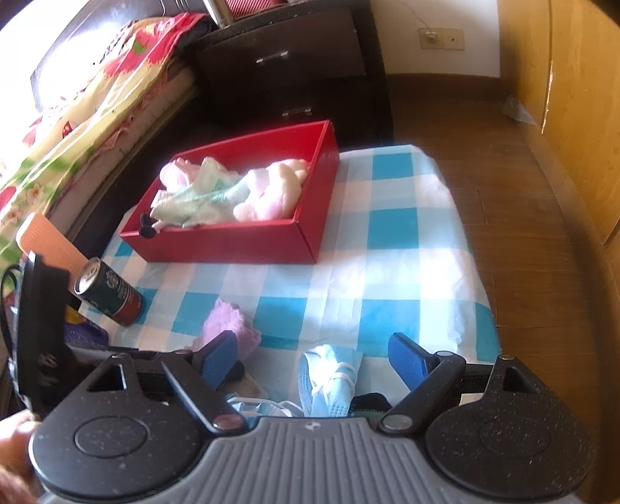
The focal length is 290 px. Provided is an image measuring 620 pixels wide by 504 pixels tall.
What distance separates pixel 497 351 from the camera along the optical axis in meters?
0.221

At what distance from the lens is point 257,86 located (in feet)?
2.263

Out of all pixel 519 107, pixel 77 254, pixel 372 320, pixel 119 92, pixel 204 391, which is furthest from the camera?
pixel 519 107

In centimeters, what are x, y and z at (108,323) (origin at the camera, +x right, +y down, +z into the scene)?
(-30.4, 8.1, 34.9)

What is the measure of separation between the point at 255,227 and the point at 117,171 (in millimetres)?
496

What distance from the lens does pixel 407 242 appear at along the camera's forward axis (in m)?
0.288

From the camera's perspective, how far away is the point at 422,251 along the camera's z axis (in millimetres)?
277

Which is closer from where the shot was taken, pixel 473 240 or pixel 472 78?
pixel 473 240

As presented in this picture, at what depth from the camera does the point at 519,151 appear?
674 mm

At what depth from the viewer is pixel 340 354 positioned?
20.4cm

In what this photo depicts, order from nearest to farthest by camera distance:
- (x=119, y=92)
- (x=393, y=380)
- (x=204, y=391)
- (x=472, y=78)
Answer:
(x=204, y=391) → (x=393, y=380) → (x=119, y=92) → (x=472, y=78)

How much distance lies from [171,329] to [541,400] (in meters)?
0.351

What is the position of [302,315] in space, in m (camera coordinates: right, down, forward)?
(-0.010, 0.044, 0.280)

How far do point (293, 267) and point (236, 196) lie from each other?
0.102 meters

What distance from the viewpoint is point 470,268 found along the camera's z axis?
25.6 cm

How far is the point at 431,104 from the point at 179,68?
89.7cm

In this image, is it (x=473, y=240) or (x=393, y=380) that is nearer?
(x=393, y=380)

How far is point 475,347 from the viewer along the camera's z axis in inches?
8.56

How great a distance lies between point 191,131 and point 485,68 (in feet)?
3.540

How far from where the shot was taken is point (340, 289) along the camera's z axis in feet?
0.928

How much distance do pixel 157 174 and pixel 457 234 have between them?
0.675 metres

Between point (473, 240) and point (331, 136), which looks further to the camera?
point (473, 240)

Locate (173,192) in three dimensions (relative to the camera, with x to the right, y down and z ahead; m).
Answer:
(-0.177, -0.098, 0.331)
